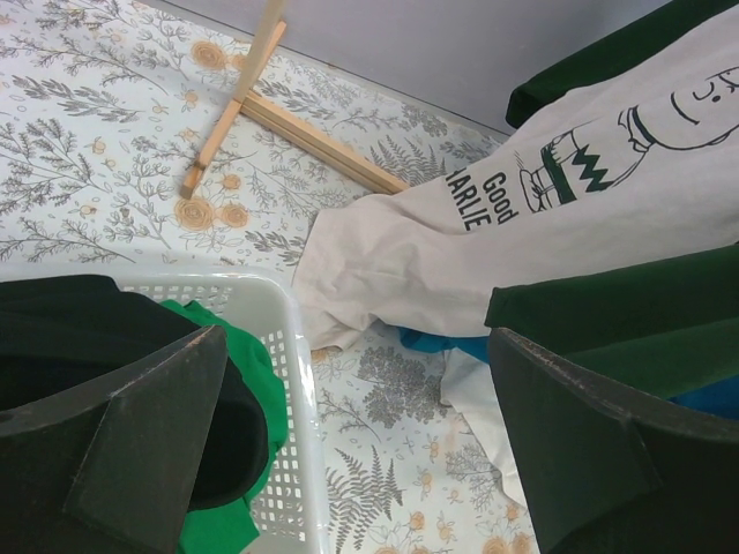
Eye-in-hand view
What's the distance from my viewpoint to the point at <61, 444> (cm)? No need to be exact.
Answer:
7cm.
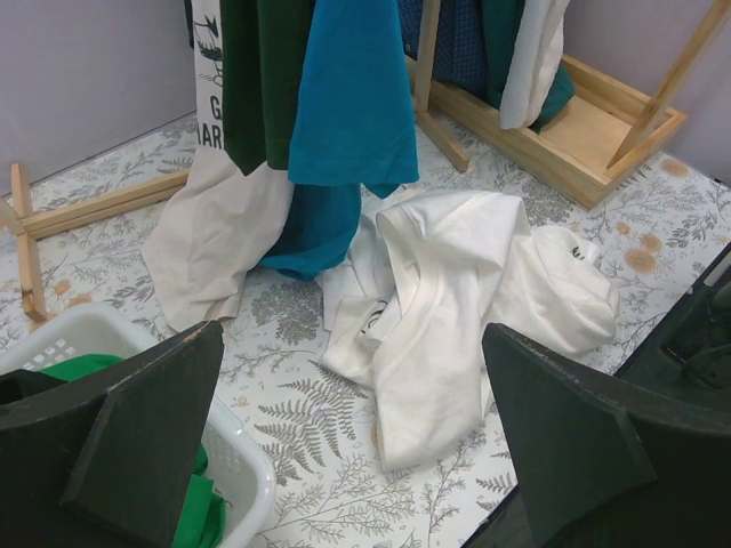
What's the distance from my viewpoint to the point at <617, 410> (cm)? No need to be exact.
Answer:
8cm.
